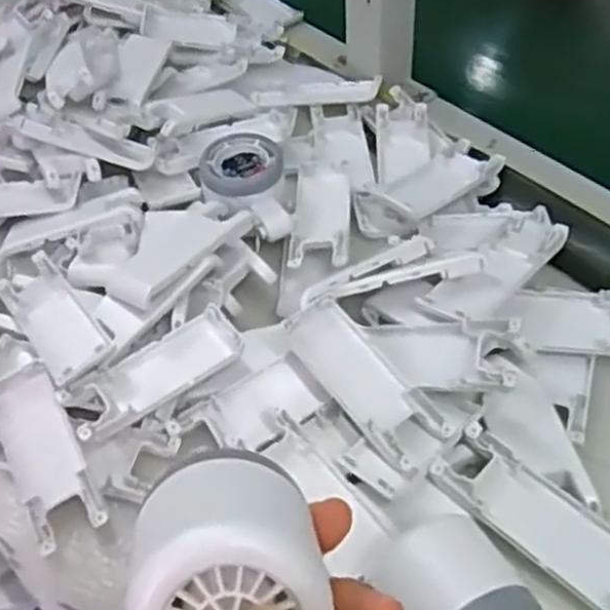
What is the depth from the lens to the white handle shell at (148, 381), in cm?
46.2
